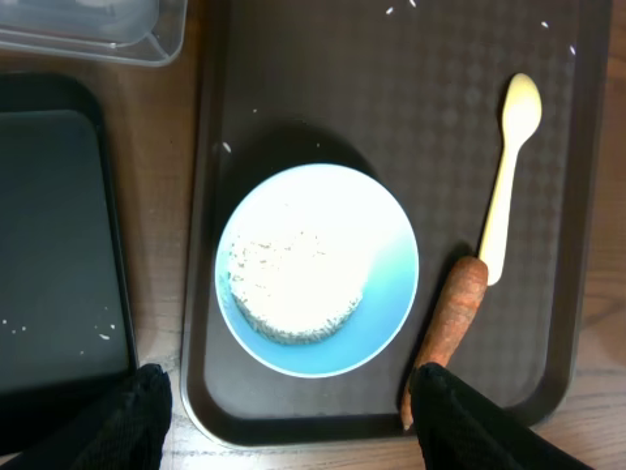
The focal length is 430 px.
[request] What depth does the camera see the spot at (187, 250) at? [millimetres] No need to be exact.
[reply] The spot at (187, 250) sits 261mm from the camera.
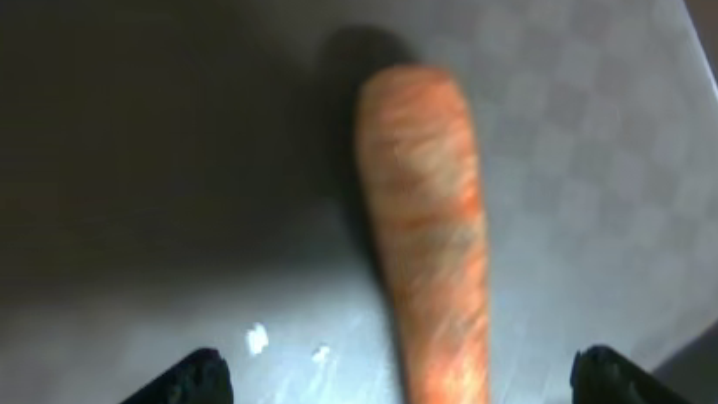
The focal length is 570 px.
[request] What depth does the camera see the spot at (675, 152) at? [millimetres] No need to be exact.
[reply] The spot at (675, 152) sits 160mm from the camera.
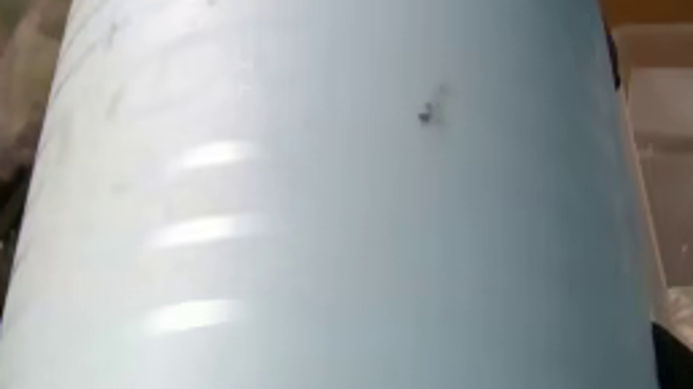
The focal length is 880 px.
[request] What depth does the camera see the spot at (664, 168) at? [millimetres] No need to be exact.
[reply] The spot at (664, 168) sits 649mm from the camera.
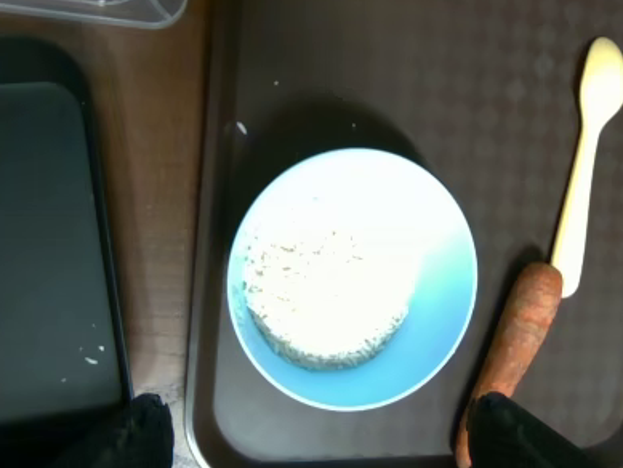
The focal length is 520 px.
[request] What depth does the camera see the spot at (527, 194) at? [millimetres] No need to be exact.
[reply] The spot at (527, 194) sits 311mm from the camera.
